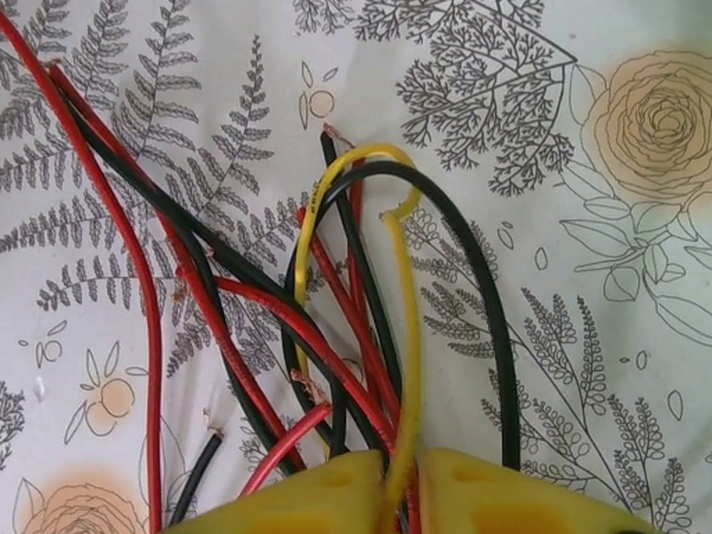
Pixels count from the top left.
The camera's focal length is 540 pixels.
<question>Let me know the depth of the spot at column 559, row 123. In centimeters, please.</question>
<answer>13.6 centimeters.</answer>
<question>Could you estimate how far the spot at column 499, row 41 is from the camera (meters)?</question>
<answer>0.140 meters.</answer>
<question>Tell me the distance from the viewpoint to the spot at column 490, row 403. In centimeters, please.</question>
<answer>13.5 centimeters.</answer>
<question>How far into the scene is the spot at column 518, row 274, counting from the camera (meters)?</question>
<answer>0.136 meters.</answer>
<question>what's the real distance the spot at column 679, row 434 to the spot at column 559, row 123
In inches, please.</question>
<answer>3.2 inches.</answer>
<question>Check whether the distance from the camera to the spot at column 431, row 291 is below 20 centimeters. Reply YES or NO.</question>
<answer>YES.</answer>
